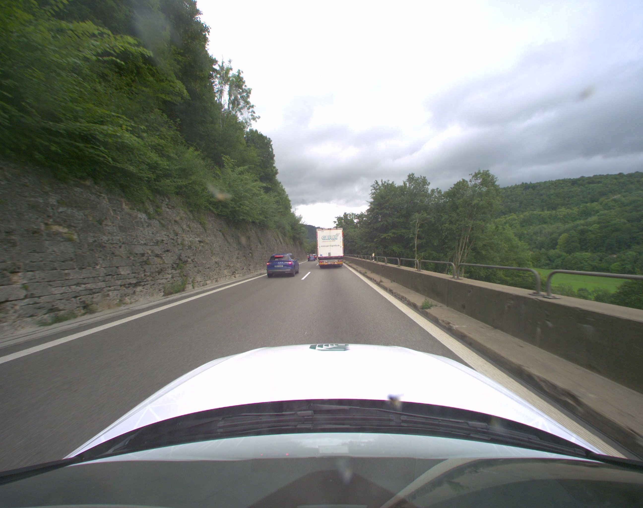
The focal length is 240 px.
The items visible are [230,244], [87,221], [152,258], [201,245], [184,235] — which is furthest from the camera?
[230,244]

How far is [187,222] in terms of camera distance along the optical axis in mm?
12375

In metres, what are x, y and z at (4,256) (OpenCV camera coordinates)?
(-6.70, 0.08, 5.02)

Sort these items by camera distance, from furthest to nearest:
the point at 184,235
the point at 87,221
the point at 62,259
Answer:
the point at 184,235
the point at 87,221
the point at 62,259

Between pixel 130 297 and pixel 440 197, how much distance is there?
175 ft

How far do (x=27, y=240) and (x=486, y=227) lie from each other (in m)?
55.3

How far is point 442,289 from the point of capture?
634 cm

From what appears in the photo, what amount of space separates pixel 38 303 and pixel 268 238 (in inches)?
946

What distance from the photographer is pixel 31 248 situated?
18.0 feet

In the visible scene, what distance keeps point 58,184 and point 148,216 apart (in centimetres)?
306

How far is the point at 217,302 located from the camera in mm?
7679

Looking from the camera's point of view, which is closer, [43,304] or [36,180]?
[43,304]

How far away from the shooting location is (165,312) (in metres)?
6.70

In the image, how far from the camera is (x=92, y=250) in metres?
6.90

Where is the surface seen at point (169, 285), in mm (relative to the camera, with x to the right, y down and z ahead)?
(-6197, 1287, 9530)

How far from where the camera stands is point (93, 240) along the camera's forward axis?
278 inches

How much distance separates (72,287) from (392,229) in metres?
52.4

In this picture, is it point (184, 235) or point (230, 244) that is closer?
point (184, 235)

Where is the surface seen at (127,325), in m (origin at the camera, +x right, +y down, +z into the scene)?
(-4.54, 1.65, 5.50)

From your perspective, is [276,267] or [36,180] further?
[276,267]

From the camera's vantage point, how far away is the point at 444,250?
201 feet

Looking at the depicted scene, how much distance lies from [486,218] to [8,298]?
2113 inches

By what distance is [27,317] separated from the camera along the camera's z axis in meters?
5.08
